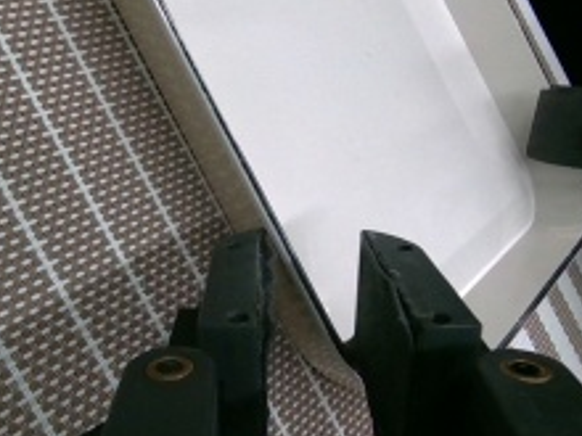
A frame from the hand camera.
The distance from the camera to the spot at pixel x=41, y=183 is 98mm.
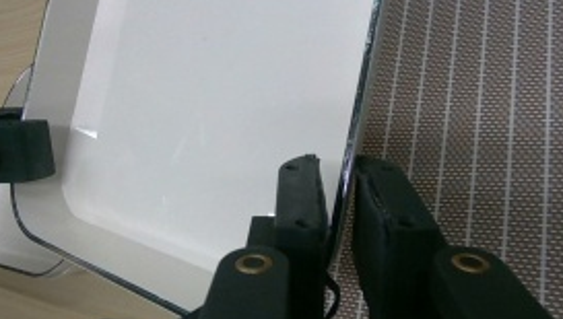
The distance from the camera to the spot at pixel x=190, y=161 is 161mm.
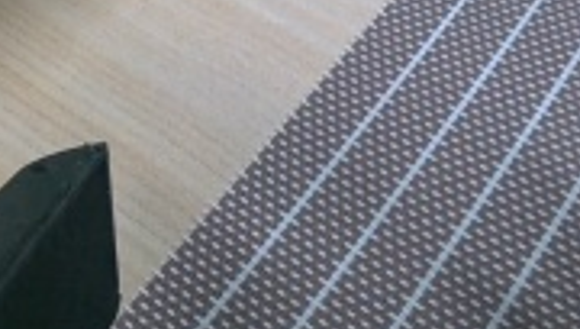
The distance from the camera to the spot at pixel x=484, y=24 is 143mm.
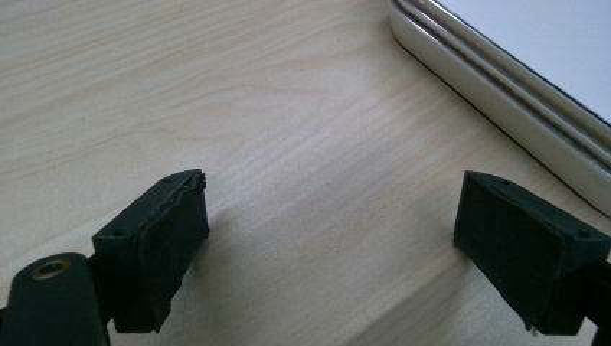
The distance from the camera to the spot at pixel x=81, y=59 is 139mm.
